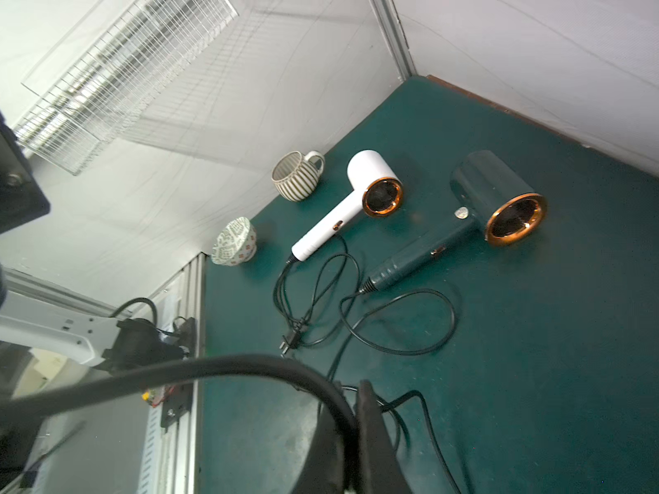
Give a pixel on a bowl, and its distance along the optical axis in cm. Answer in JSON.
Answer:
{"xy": [237, 245], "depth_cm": 65.1}

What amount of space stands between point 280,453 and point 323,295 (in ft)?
0.710

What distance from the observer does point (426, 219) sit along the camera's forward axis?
0.448 meters

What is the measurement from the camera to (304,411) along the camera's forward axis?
0.398 meters

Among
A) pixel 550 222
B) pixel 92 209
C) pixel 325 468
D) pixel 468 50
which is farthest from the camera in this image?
pixel 92 209

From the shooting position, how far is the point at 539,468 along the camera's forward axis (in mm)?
244

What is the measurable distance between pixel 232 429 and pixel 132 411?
0.296 m

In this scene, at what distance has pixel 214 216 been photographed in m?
0.786

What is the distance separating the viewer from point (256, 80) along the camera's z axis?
62.9 centimetres

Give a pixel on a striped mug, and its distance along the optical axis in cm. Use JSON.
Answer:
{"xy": [294, 175], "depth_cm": 62.6}

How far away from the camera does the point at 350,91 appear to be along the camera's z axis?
706 mm

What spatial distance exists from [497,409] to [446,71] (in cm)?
59.0

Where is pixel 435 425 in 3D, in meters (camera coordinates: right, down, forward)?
(0.119, 0.184, 0.304)

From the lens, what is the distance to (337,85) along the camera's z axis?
2.251ft

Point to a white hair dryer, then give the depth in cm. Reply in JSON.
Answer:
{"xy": [351, 201], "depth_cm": 50.4}

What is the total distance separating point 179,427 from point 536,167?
70.8cm

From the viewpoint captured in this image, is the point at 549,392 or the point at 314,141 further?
the point at 314,141

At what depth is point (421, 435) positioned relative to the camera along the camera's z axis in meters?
0.307

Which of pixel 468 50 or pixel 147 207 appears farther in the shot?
pixel 147 207

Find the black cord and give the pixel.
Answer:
(198, 372)

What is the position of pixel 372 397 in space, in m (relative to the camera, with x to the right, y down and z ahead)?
(0.014, 0.042, 0.084)
